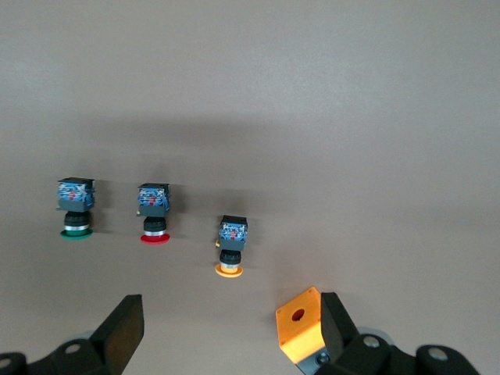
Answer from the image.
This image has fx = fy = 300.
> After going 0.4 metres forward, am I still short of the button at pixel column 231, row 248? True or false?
false
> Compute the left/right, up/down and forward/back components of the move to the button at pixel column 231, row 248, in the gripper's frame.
left 0.014 metres, down 0.047 metres, forward 0.236 metres
